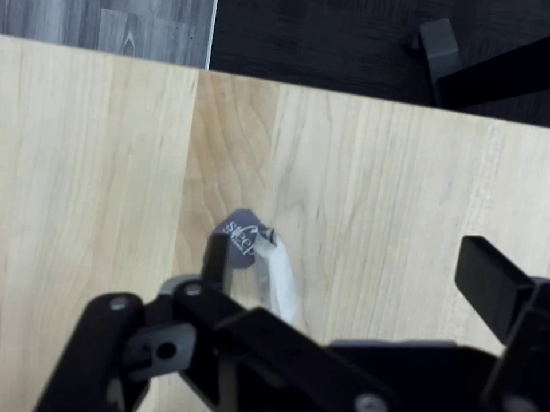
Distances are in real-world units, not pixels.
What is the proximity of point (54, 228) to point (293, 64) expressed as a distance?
0.93m

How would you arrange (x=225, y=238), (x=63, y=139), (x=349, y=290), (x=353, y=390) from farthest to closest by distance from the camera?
1. (x=349, y=290)
2. (x=63, y=139)
3. (x=225, y=238)
4. (x=353, y=390)

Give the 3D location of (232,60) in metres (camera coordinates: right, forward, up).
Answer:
(-0.107, 1.046, 0.362)

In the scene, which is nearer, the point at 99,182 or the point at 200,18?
the point at 99,182

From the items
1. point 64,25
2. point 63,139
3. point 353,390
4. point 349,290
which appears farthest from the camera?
point 64,25

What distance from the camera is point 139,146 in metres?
0.22

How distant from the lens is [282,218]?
22.8 cm

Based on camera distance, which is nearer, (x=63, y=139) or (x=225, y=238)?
(x=225, y=238)

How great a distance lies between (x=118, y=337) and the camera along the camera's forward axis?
0.09 m

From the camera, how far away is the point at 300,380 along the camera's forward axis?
7.5 cm

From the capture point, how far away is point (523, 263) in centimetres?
24.4

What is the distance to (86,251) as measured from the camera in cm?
22.0

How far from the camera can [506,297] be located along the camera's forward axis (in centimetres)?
13.0

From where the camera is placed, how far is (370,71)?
3.554 feet

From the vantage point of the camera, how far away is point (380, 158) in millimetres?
230

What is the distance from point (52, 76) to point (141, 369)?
16.5cm

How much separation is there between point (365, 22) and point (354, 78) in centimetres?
14.1

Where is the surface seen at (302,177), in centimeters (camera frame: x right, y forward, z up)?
(1.5, 22.7, 1.6)

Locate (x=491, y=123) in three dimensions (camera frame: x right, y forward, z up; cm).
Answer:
(11.9, 23.3, 4.6)

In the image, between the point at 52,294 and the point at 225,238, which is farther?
the point at 52,294

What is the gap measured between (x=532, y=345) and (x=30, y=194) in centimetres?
22.2

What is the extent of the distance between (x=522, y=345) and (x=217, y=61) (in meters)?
1.05

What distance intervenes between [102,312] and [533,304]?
0.11 m
